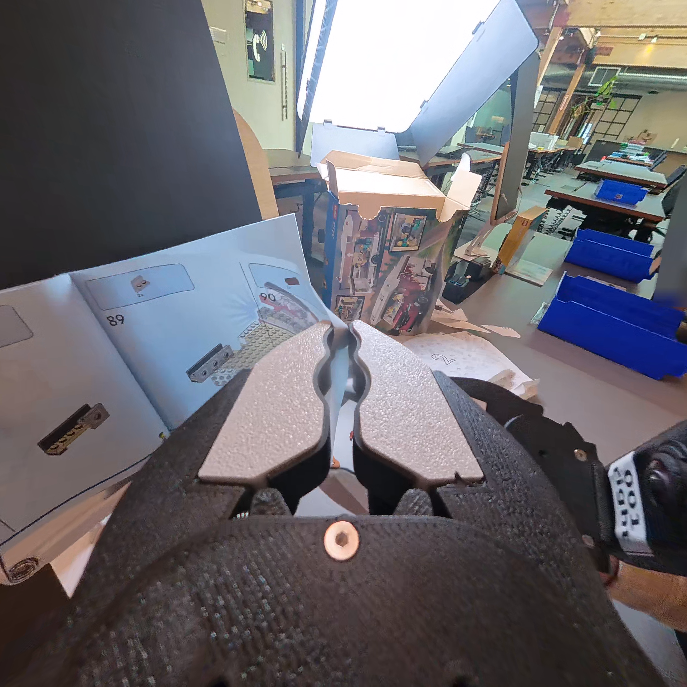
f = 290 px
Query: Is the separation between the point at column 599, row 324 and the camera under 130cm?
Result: Yes
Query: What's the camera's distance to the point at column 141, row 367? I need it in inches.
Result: 7in
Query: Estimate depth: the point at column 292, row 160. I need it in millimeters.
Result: 1995mm
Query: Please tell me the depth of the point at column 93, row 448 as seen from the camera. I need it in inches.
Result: 7in
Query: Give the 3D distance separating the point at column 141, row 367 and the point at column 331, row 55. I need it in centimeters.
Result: 44cm
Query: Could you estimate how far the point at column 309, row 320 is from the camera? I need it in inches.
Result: 11in
